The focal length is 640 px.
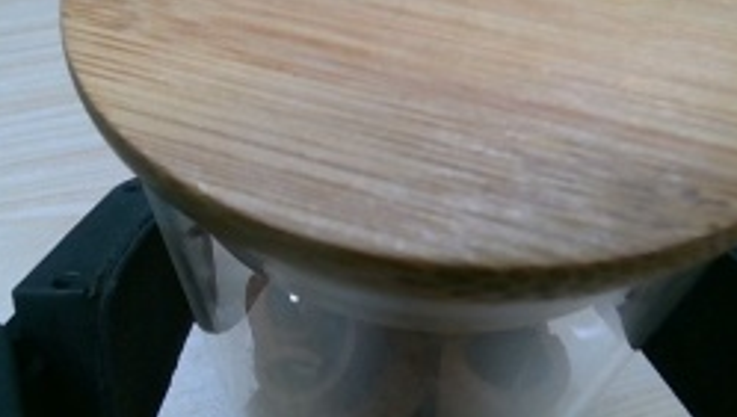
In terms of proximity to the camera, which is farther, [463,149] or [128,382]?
[128,382]

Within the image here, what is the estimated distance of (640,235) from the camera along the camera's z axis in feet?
0.15

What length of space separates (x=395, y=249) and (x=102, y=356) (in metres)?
0.04

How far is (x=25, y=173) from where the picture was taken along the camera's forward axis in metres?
0.20

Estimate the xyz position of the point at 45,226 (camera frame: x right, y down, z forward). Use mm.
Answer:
(-97, 5, 190)

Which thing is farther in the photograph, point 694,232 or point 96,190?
point 96,190

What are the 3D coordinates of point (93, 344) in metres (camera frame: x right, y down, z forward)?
(-0.028, 0.014, 0.066)

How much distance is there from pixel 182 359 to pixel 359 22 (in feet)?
0.42

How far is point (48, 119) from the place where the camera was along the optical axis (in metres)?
0.22

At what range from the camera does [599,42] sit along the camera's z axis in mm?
57

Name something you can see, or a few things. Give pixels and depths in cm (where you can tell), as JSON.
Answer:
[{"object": "small jar", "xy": [406, 403]}, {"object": "bamboo lid", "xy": [466, 48], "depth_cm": 5.5}]

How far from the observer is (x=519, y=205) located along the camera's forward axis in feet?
0.15

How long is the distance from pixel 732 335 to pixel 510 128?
46 mm

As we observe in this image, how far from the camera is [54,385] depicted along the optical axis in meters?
0.07

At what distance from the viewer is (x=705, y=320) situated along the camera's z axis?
0.267 ft

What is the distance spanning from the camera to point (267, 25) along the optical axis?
0.185ft

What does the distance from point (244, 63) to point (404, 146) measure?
1.6 cm

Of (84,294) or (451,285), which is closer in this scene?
(451,285)
